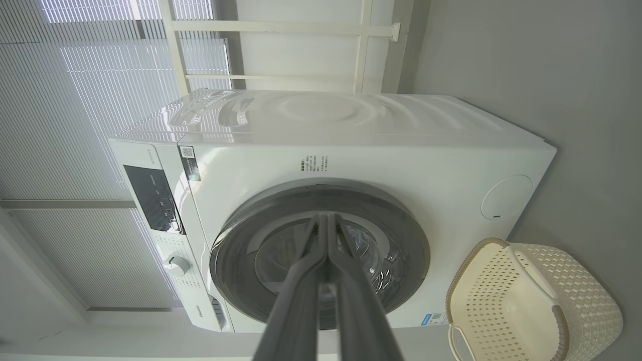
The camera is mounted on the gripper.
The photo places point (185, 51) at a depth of ninety-nine centimetres.
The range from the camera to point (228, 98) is sixty-three centimetres.
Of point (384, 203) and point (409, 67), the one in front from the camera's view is point (384, 203).
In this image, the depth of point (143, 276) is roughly one hundred fifty-six centimetres.
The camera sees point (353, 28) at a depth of ninety-seven centimetres.
